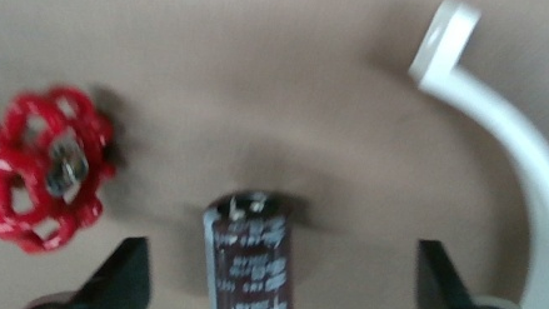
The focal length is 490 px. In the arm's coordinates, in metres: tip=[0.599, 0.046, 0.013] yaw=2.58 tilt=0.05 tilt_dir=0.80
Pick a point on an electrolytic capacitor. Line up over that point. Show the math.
Electrolytic capacitor: pixel (248, 273)
Going straight down, the gripper lands at: (282, 268)
Error right in the image ≈ -0.010 m
Error up in the image ≈ 0.003 m
Image right, in the arm's axes = (cos(yaw), sin(yaw)) = (cos(2.58), sin(2.58)) = (-0.846, 0.533)
Image up, in the arm's axes = (-sin(yaw), cos(yaw)) = (-0.533, -0.846)
Move = error right × image right + error up × image up = -0.010 × (-0.846, 0.533) + 0.003 × (-0.533, -0.846) = (0.007, -0.008) m
New position = tip + move = (0.599, 0.046) + (0.007, -0.008) = (0.606, 0.038) m
Length of the move = √(0.007² + (-0.008)²) = 0.011 m
Already lined up (within 0.02 m)? 0.011 < 0.02, so yes
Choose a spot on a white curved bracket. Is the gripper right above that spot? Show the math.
White curved bracket: pixel (527, 168)
Going straight down, the gripper lands at: (282, 268)
Error right in the image ≈ 0.081 m
Error up in the image ≈ 0.033 m
Image right, in the arm's axes = (cos(yaw), sin(yaw)) = (cos(2.58), sin(2.58)) = (-0.846, 0.533)
Image up, in the arm's axes = (-sin(yaw), cos(yaw)) = (-0.533, -0.846)
Move = error right × image right + error up × image up = 0.081 × (-0.846, 0.533) + 0.033 × (-0.533, -0.846) = (-0.086, 0.015) m
New position = tip + move = (0.599, 0.046) + (-0.086, 0.015) = (0.513, 0.061) m
Length of the move = √((-0.086)² + 0.015²) = 0.087 m
Lined up (within 0.02 m)? 0.087 ≥ 0.02, so no
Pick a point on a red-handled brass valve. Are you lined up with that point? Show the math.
Red-handled brass valve: pixel (40, 168)
Going straight down, the gripper lands at: (282, 268)
Error right in the image ≈ -0.065 m
Error up in the image ≈ 0.044 m
Image right, in the arm's axes = (cos(yaw), sin(yaw)) = (cos(2.58), sin(2.58)) = (-0.846, 0.533)
Image up, in the arm's axes = (-sin(yaw), cos(yaw)) = (-0.533, -0.846)
Move = error right × image right + error up × image up = -0.065 × (-0.846, 0.533) + 0.044 × (-0.533, -0.846) = (0.032, -0.072) m
New position = tip + move = (0.599, 0.046) + (0.032, -0.072) = (0.631, -0.026) m
Length of the move = √(0.032² + (-0.072)²) = 0.079 m
Lined up (within 0.02 m)? 0.079 ≥ 0.02, so no
